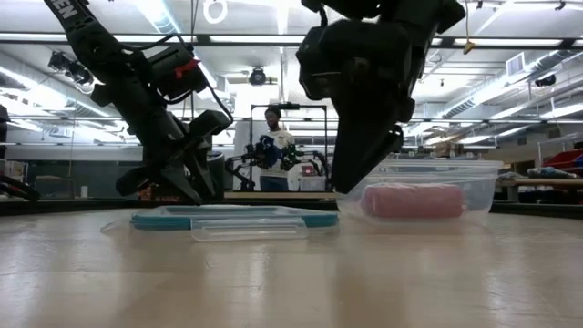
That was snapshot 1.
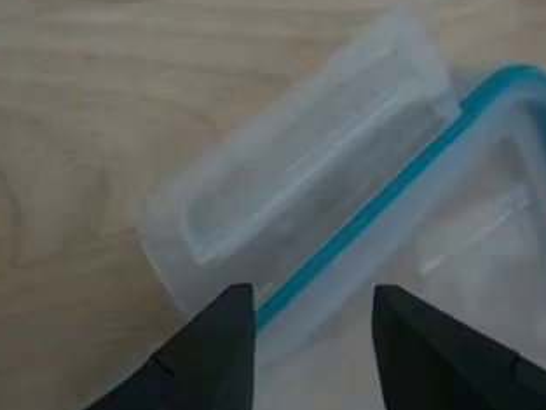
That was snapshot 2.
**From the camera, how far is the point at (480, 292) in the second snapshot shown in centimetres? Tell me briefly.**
About 17.8 centimeters.

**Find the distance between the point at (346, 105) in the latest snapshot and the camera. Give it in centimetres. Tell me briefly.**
Depth: 14.2 centimeters.

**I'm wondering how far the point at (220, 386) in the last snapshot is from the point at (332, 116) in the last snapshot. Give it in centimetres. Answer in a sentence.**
The distance is about 8.5 centimeters.

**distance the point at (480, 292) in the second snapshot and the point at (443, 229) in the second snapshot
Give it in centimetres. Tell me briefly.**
Estimated: 2.7 centimeters.

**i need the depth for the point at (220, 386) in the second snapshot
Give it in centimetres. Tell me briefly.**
Roughly 7.0 centimeters from the viewpoint.

